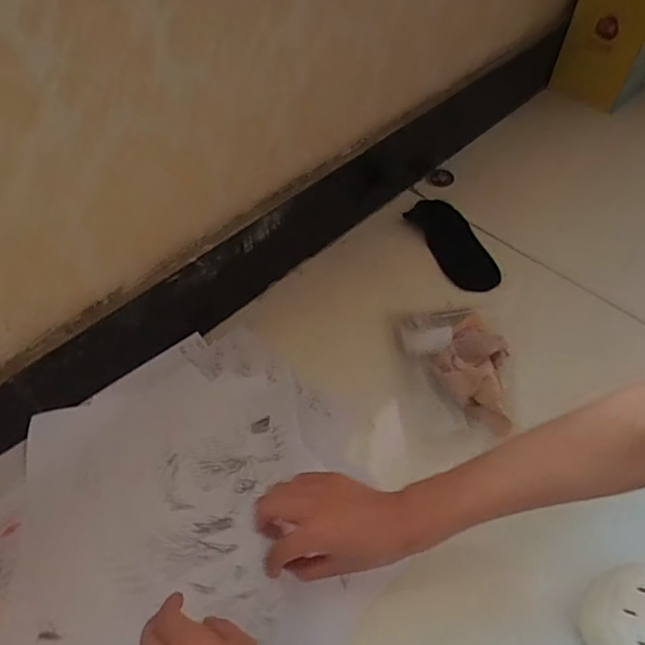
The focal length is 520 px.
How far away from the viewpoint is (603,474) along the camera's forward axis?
35.0cm

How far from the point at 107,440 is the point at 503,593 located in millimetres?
445

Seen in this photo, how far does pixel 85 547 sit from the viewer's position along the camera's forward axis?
523 millimetres

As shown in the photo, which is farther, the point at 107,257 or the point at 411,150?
the point at 411,150

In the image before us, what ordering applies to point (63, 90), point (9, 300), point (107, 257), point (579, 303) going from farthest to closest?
point (579, 303) → point (107, 257) → point (9, 300) → point (63, 90)

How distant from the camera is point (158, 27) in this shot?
0.444 m

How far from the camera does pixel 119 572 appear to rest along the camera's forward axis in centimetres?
50.9

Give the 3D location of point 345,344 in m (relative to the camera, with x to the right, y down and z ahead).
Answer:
(0.029, 0.028, 0.664)

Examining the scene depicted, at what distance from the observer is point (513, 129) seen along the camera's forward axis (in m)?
0.996

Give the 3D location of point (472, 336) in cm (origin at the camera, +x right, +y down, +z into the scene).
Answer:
(17.7, 1.6, 61.6)

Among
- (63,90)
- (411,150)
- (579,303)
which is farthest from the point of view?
(411,150)

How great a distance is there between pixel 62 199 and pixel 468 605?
54.1 centimetres

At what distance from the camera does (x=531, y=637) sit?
0.485 m

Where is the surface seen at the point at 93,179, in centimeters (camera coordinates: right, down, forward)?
(-21.0, -13.1, 47.7)

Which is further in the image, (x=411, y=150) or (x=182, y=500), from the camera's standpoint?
(x=411, y=150)

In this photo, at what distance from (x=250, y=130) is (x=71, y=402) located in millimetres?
362

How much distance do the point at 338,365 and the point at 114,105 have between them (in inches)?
14.54

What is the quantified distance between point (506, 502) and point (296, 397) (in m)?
0.295

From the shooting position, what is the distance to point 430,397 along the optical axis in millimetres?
587

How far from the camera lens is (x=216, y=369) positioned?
638 millimetres

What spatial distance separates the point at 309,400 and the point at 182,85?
361 millimetres

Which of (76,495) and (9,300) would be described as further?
(76,495)

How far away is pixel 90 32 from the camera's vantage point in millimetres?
406
